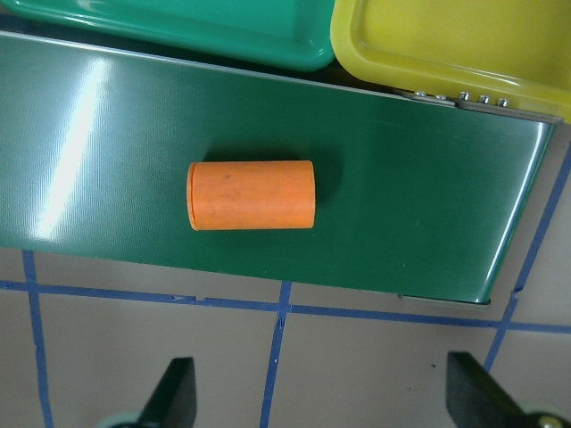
**Would you say the surface at (115, 55) sits under 10 centimetres away from the camera?**
No.

**Would you say the surface at (328, 27) sits under 40 centimetres away from the camera?**
Yes.

**Would you say the surface at (518, 52) sits under 20 centimetres away from the camera?**
No.

**Would you say the surface at (333, 313) sits under 30 centimetres away from the camera?**
No.

**Would you say the surface at (368, 183) sits under 20 centimetres away from the camera?**
No.

